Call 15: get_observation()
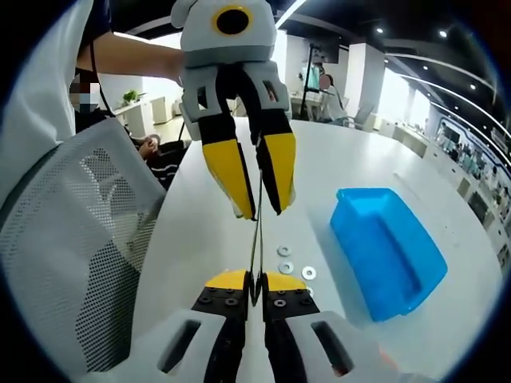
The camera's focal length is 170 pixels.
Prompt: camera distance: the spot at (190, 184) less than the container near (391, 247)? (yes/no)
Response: No.

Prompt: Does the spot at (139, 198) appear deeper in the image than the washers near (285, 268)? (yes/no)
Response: Yes.

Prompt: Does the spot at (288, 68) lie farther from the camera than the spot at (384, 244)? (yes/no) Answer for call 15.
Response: Yes.

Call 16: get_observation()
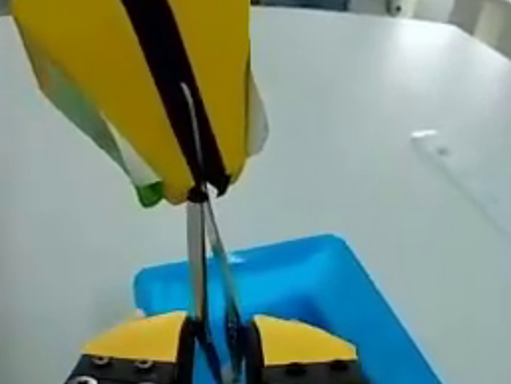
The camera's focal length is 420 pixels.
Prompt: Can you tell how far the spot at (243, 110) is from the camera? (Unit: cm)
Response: 7.6 cm.

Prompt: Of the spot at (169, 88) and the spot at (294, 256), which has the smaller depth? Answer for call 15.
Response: The spot at (294, 256).

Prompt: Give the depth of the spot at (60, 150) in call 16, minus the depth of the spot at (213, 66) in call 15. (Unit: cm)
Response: 22.8 cm.

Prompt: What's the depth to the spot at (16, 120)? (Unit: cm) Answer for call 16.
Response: 35.0 cm.

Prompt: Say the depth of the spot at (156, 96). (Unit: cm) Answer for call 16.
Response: 7.0 cm.

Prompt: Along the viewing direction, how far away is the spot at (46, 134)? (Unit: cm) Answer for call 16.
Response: 34.5 cm.

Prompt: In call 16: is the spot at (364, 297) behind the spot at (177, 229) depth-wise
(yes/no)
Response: No.

